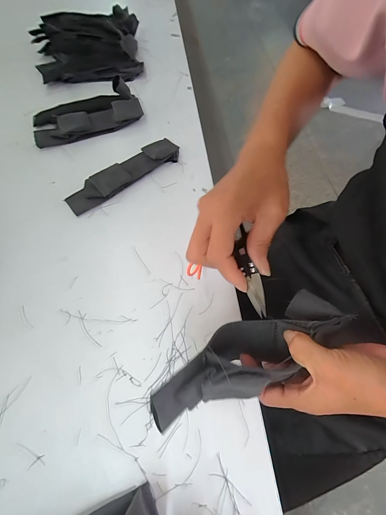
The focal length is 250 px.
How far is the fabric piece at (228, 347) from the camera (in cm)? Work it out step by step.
Endpoints: (150, 408), (354, 316)
Real span ≈ 18.8 cm
Span in the image = √((354 − 150)² + (408 − 316)²) = 224 px
Depth = focal length × real span / span in the image = 250 × 18.8 / 224 = 21.0 cm
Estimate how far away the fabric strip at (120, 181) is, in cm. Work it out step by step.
Endpoints: (68, 205), (176, 145)
Real span ≈ 19.9 cm
Span in the image = √((176 − 68)² + (205 − 145)²) = 124 px
Depth = focal length × real span / span in the image = 250 × 19.9 / 124 = 40.1 cm
